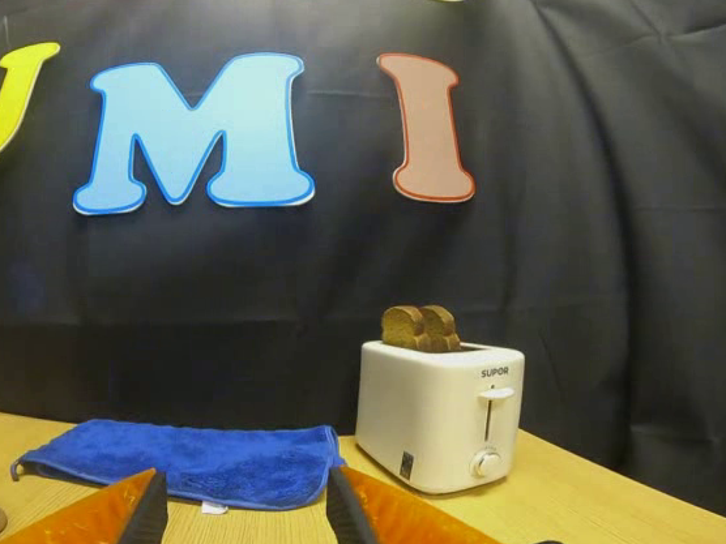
**Question:** Could you estimate how far the surface at column 81, row 299 is from the camera? (Unit: cm) Leave out the unit.
**Answer:** 48.4

**Question:** Taking 93 cm as the threshold, is the surface at column 264, row 227 beyond it from the camera?
**Answer:** nope

**Question:** How far is the surface at column 317, row 245 from me, looking through this camera? (Unit: cm) Leave out the unit.
**Answer:** 58.4

**Question:** Depth order question: does the surface at column 82, row 311 come after the surface at column 325, row 171 going away from the camera?
**Answer:** nope

